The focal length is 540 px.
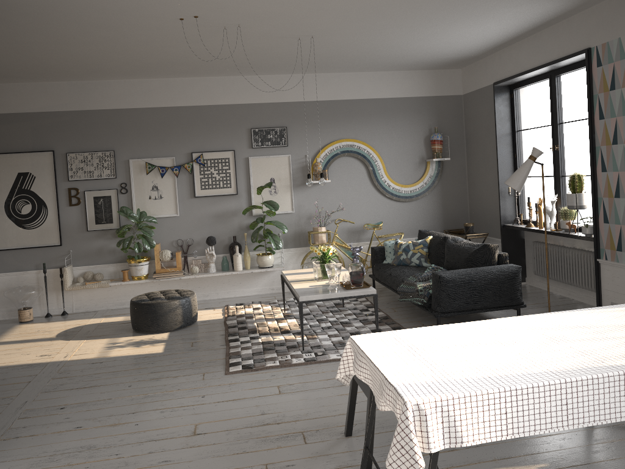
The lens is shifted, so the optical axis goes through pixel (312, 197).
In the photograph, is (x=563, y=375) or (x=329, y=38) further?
(x=329, y=38)

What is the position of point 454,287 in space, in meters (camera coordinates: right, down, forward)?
(1.32, 0.84, 5.00)

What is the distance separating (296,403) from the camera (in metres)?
3.76

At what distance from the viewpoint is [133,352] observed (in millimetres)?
5179

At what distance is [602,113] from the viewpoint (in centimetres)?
507

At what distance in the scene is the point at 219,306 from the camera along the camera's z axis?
269 inches

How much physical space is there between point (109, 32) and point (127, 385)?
3.09 m

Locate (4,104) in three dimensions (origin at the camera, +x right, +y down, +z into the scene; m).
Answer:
(-3.91, -1.18, 6.86)

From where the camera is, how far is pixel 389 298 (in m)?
6.69

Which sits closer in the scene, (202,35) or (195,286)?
(202,35)

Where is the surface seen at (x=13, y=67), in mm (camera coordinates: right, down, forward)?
(-3344, -1452, 6031)

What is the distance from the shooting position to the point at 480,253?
5.42 m

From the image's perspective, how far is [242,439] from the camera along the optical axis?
10.8 ft

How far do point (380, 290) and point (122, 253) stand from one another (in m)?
3.46

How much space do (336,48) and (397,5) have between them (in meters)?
1.51

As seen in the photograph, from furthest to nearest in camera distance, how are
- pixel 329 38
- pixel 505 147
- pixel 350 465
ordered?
pixel 505 147, pixel 329 38, pixel 350 465

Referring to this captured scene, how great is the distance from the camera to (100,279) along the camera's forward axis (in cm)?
696

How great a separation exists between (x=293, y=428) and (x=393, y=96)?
535cm

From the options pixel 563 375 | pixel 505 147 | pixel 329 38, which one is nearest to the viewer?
pixel 563 375

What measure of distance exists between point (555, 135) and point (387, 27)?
7.73 ft

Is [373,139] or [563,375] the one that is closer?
[563,375]

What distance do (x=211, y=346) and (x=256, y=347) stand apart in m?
0.51

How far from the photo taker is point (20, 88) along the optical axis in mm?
6881
